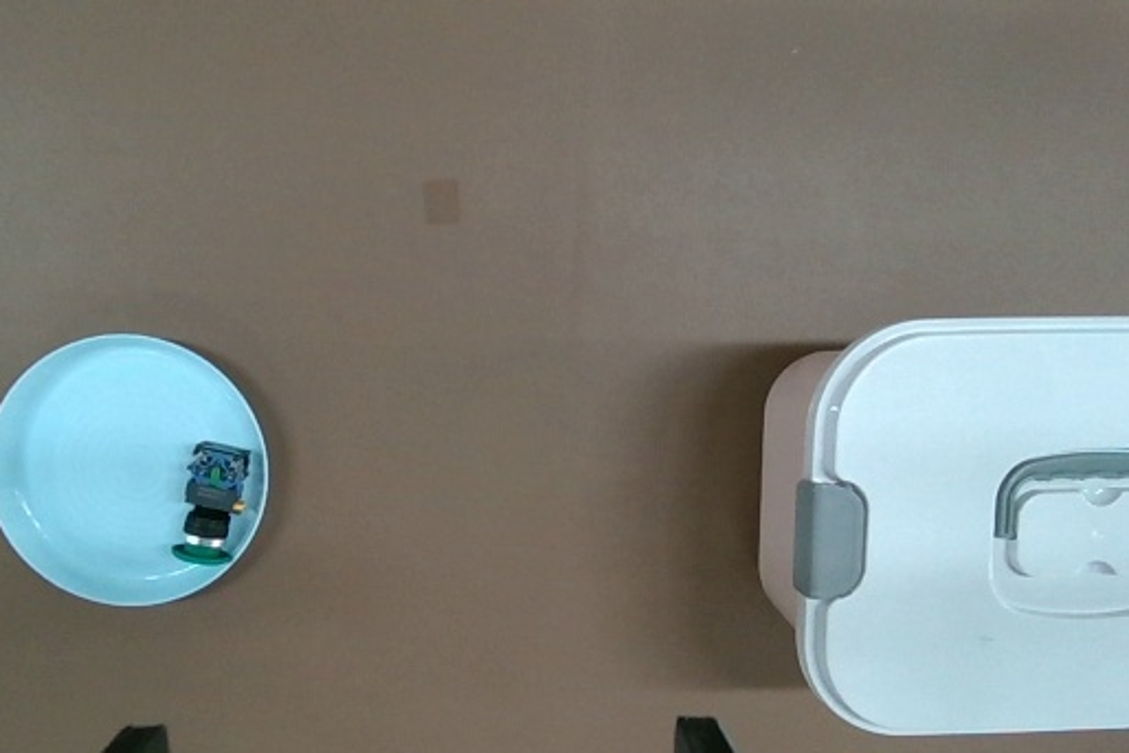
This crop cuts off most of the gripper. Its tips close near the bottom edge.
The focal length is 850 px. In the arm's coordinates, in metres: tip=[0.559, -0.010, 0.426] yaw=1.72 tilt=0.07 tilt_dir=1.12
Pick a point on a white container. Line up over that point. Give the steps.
White container: pixel (969, 547)
Where the gripper would land: (430, 424)
Gap right in the picture: about 0.293 m
Gap up in the picture: about -0.054 m
Picture right, in the arm's axes = (cos(yaw), sin(yaw)) = (cos(1.72), sin(1.72)) = (-0.149, 0.989)
Picture up, in the arm's axes = (-sin(yaw), cos(yaw)) = (-0.989, -0.149)
Move = gap right * picture right + gap up * picture up = 0.293 * (-0.149, 0.989) + (-0.054) * (-0.989, -0.149) = (0.010, 0.298) m
Target = tip + move = (0.559, -0.010) + (0.010, 0.298) = (0.569, 0.288) m
Length of the move = sqrt(0.010^2 + 0.298^2) = 0.298 m
Lined up before moving (within 0.02 m)? 0.298 >= 0.02, so no
